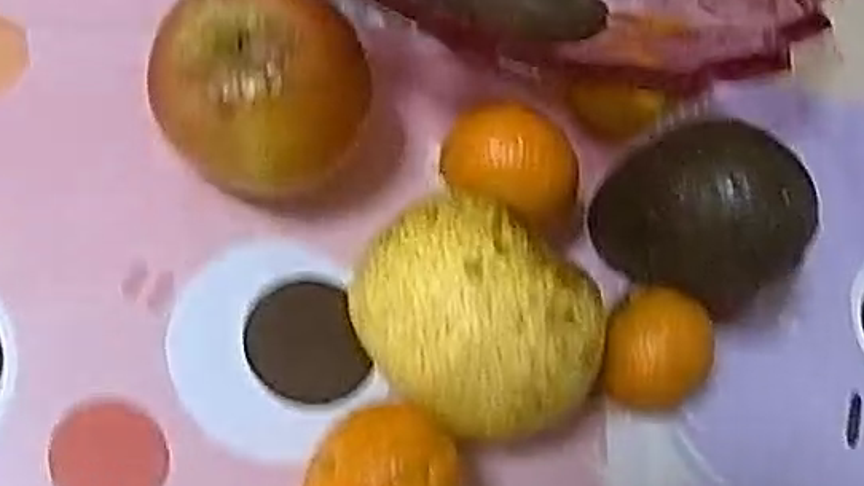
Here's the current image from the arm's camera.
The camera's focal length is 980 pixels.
Q: Is the dark avocado @ [705, 211] narrow enough to go between the gripper's fingers at their full opening of 100 mm? True or false?
A: True.
Q: When the dark avocado @ [705, 211] is moved to the red apple @ [262, 82], does it go right or left in the photo?
A: Left.
Q: Based on the image, is the red apple @ [262, 82] less than 100 mm across? True or false?
A: True.
Q: To land on the dark avocado @ [705, 211], should the red apple @ [262, 82] move up or down on screen?
A: Down.
